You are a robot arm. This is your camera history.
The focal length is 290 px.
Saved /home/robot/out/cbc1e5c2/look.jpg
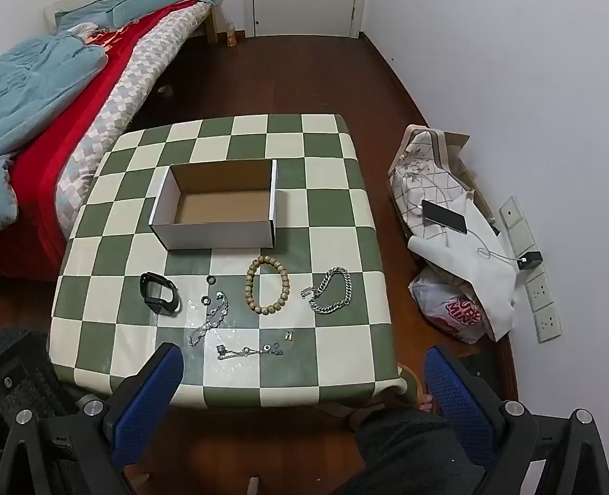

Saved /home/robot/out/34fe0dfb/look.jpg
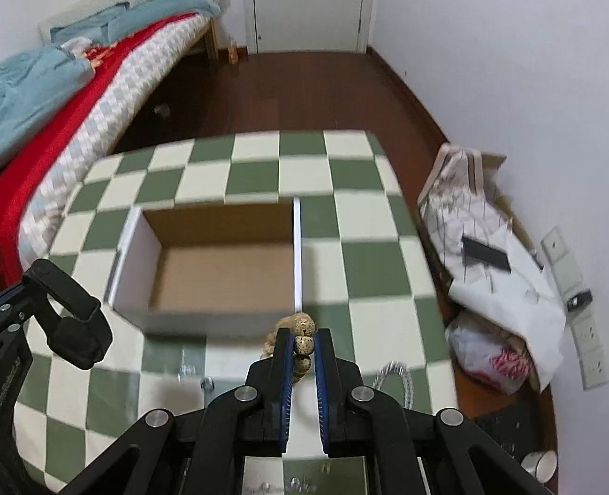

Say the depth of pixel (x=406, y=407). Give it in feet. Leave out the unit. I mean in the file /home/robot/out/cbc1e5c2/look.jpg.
1.5
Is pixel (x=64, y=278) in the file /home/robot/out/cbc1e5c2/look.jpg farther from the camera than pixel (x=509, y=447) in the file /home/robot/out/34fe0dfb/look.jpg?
No.
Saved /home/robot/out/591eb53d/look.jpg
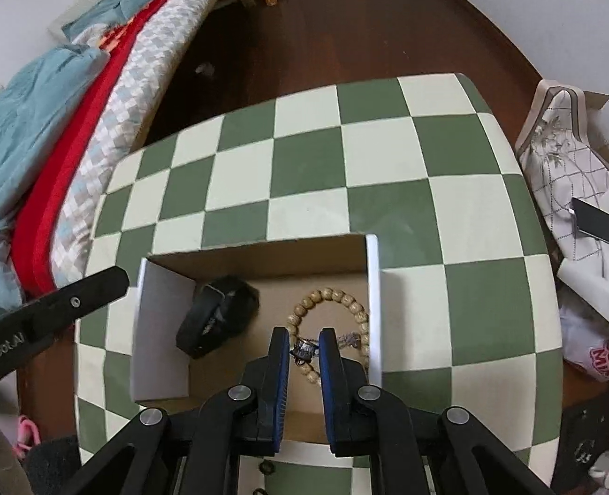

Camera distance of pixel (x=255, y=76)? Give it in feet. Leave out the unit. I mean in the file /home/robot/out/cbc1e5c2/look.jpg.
5.0
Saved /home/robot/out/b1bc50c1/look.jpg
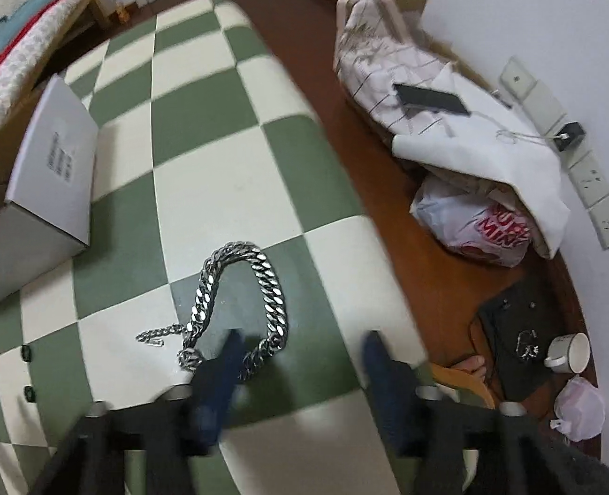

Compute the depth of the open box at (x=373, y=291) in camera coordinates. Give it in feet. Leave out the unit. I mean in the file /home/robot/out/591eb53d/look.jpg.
0.5
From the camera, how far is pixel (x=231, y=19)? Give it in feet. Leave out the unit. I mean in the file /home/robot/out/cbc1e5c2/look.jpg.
5.6
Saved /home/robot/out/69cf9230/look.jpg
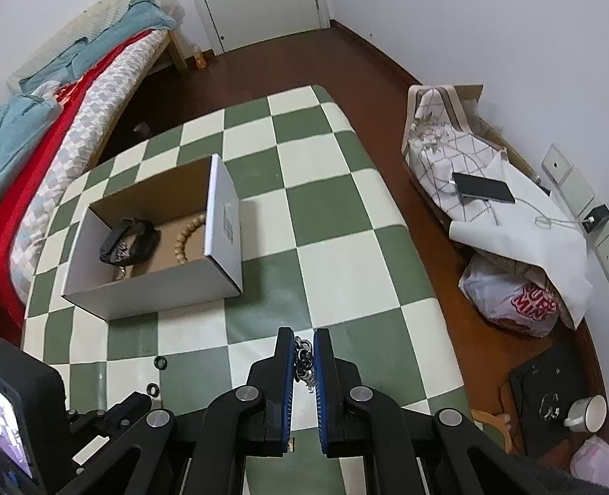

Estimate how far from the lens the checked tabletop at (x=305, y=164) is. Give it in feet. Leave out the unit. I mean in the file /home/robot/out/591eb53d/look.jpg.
0.9
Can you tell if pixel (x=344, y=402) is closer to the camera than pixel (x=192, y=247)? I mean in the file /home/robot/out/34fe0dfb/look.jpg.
Yes.
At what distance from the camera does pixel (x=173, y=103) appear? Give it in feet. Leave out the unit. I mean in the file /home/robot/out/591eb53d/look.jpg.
4.0
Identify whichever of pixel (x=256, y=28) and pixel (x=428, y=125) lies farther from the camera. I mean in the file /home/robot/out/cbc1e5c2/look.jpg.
pixel (x=256, y=28)
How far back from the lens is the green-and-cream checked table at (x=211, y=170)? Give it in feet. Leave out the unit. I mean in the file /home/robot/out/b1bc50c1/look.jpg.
0.5
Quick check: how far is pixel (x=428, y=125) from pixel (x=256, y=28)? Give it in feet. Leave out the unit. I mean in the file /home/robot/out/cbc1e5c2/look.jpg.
5.5
